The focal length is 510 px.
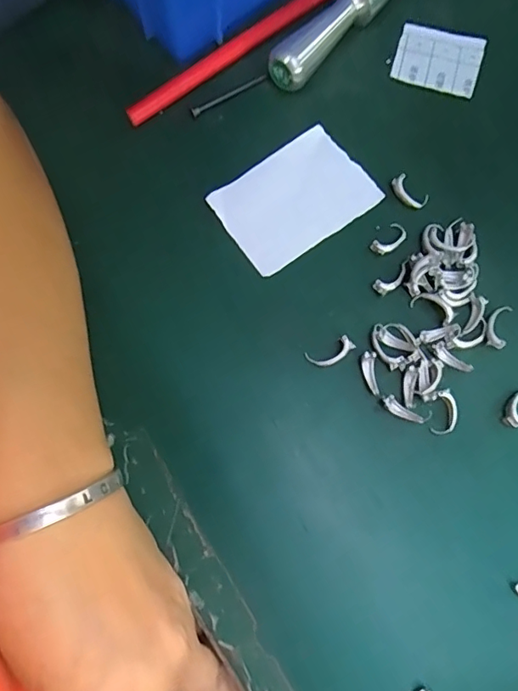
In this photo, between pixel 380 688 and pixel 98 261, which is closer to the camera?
pixel 380 688

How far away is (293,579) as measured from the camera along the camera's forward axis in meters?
0.227

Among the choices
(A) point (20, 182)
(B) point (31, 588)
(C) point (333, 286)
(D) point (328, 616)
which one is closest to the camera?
(B) point (31, 588)

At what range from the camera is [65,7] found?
28.2 centimetres

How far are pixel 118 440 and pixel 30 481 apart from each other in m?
0.062

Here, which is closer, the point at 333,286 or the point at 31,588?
the point at 31,588

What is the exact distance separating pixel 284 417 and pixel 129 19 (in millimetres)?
221

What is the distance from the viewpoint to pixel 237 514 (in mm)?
231

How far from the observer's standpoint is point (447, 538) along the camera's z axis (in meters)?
0.229

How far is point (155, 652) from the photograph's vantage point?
0.608 ft

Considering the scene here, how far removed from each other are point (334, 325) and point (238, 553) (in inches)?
4.51

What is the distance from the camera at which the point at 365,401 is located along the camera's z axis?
240 millimetres

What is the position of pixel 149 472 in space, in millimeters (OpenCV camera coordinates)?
(-50, 58, 234)

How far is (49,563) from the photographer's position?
0.174 m

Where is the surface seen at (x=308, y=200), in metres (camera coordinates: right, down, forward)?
(0.025, -0.074, 0.259)

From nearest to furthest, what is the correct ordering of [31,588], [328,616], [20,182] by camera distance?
[31,588]
[20,182]
[328,616]

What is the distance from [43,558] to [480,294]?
22.0 centimetres

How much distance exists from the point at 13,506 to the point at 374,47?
0.282 m

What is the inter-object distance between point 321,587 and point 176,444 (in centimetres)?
9.1

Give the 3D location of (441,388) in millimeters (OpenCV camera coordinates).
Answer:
(86, 20, 239)

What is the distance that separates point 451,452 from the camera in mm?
236

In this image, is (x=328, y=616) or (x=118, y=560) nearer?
(x=118, y=560)

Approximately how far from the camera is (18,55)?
10.91 inches
